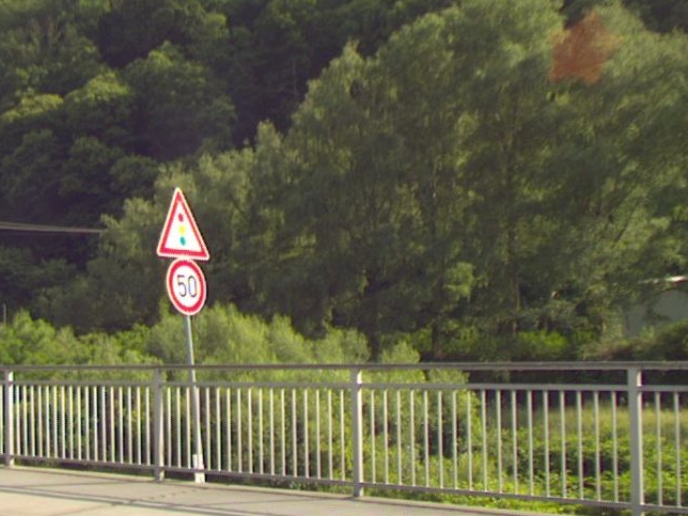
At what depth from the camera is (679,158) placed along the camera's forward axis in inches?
2750

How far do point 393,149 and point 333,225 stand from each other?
250 inches

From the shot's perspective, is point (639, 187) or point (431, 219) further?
point (431, 219)

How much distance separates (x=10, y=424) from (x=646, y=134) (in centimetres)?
6726

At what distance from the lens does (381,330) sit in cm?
7391

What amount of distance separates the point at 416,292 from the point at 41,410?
221 feet

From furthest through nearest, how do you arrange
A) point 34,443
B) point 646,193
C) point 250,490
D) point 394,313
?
1. point 394,313
2. point 646,193
3. point 250,490
4. point 34,443

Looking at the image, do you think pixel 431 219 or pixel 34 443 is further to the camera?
pixel 431 219

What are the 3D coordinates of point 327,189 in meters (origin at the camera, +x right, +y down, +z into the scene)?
(-1.34, -4.65, 76.89)

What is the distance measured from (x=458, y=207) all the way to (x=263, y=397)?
2530 inches

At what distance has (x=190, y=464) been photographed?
1096 centimetres

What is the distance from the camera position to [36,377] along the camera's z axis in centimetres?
596

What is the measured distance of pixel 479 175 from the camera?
7273cm

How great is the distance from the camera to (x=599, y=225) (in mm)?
70062

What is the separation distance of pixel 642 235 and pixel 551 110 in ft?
36.7

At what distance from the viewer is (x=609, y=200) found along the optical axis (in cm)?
7307

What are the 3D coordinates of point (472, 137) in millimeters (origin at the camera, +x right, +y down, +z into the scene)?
(8091, -7640, 74637)

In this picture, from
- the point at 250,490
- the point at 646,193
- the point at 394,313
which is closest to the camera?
the point at 250,490

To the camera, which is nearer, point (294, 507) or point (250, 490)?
point (294, 507)

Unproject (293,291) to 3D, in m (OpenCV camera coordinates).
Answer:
(-3.60, 2.24, 75.48)

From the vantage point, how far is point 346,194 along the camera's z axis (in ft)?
250

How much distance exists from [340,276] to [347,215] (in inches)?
161

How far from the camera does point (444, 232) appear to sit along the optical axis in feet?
248
